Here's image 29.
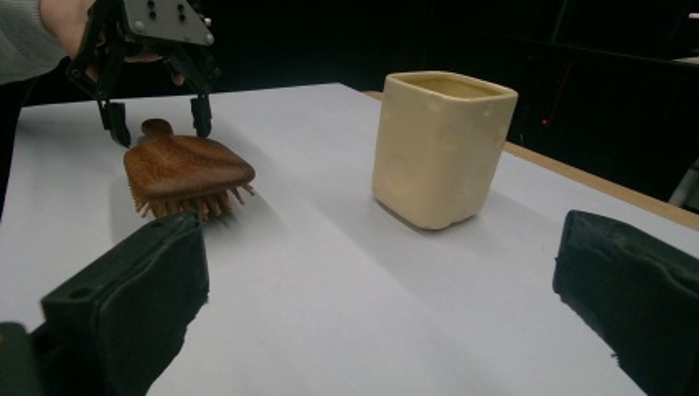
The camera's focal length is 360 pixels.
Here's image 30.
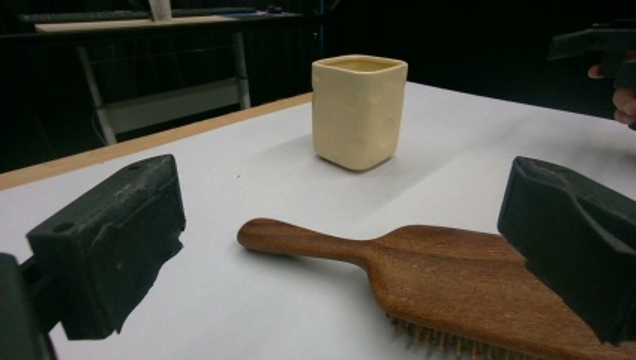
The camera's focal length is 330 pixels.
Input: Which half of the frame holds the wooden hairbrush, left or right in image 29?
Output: left
